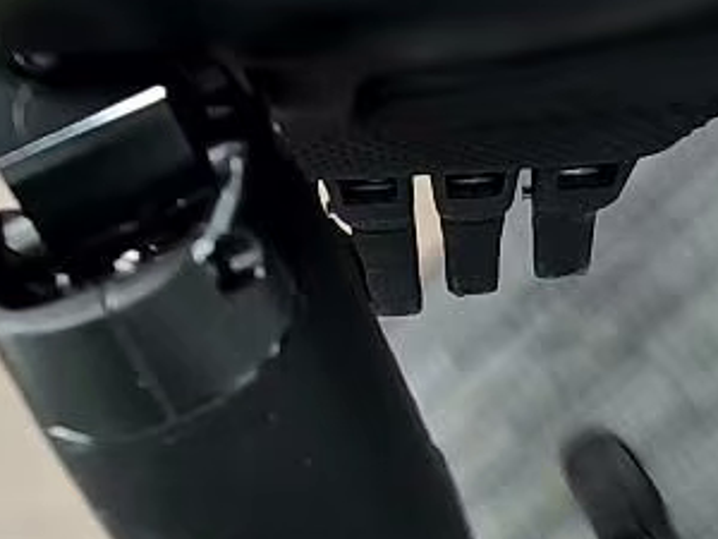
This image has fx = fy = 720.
Question: Give me the depth of pixel (637, 336). Tell me briefly.
Answer: 650 mm or so.

Question: Work out how far pixel (238, 511) is from the camera's viewpoint. Answer in a sentence.
Answer: I'd estimate 67 mm.

Question: How far away does pixel (17, 245) sit from the point where this was shot? Tell me briefly.
Answer: 64 mm.

Question: Estimate the depth separation of pixel (372, 274) relative to pixel (218, 458). Tell me briefly.
Answer: About 90 mm further away.

Question: Estimate how far from the lens pixel (661, 89) is. Answer in a sentence.
Answer: It's about 66 mm away.

Question: Pixel (307, 422) — depth? Answer in a sentence.
Answer: The depth is 67 mm.

